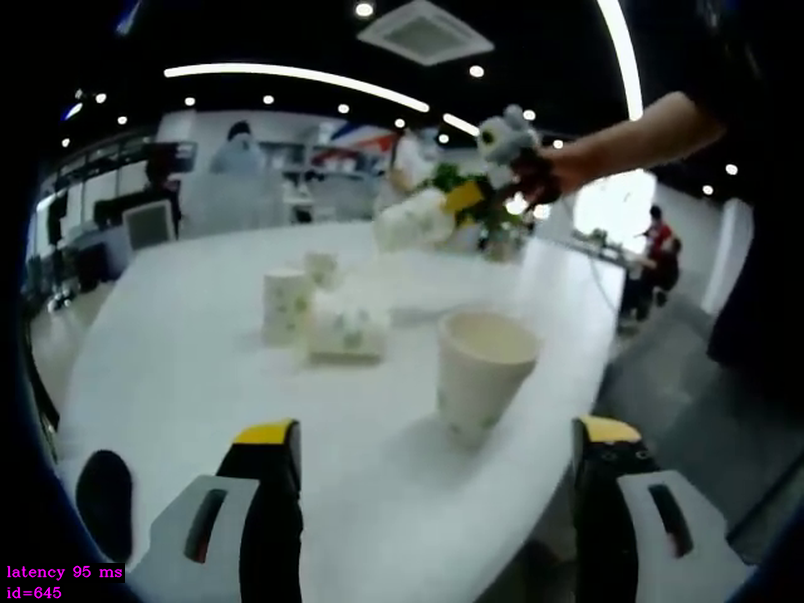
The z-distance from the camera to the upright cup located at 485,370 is 15.9 centimeters.
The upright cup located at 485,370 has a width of 6.1 centimeters.
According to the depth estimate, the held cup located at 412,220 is 30.0 centimeters from the camera.
